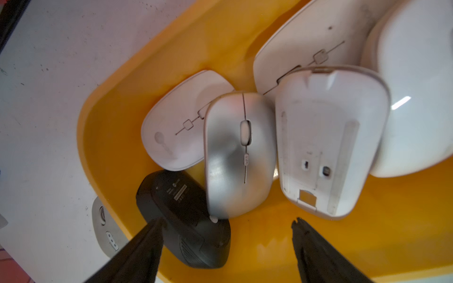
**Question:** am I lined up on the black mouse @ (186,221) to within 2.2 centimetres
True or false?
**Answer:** false

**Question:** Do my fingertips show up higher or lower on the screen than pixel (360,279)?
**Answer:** higher

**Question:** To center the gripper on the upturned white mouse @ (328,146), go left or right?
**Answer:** right

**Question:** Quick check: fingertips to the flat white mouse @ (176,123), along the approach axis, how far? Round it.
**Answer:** 6 centimetres

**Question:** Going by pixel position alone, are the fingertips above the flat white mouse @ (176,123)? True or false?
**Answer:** false

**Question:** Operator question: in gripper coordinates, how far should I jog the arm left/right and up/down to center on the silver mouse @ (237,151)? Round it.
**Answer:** 1 centimetre right, then 3 centimetres up

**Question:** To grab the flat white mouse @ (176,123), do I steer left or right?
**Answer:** left

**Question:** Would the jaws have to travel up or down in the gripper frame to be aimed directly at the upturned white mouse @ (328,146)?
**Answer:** up

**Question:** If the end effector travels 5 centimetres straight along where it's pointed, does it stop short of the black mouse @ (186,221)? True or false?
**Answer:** false

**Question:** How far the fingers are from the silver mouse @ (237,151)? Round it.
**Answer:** 5 centimetres

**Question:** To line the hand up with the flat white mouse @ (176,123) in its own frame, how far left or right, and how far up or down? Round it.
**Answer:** 4 centimetres left, then 4 centimetres up

